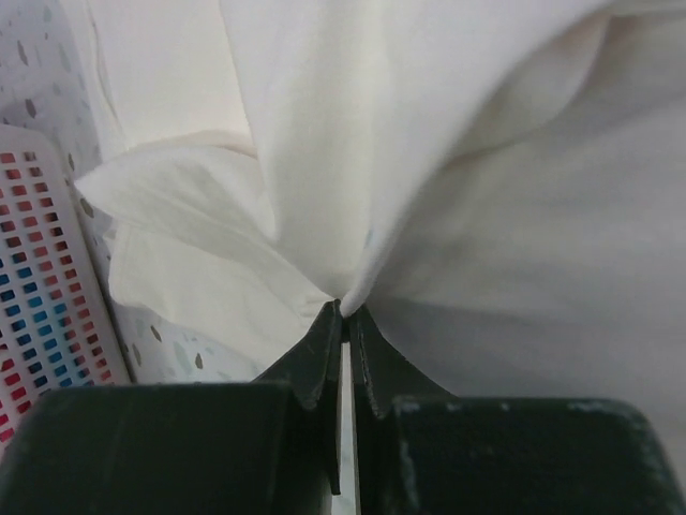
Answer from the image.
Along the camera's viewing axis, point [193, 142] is 7.1 in out.
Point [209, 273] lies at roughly 8.5 in from the camera.
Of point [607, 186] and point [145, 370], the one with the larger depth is point [145, 370].
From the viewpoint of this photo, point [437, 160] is 4.2 in away.
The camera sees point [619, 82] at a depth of 3.5 in.
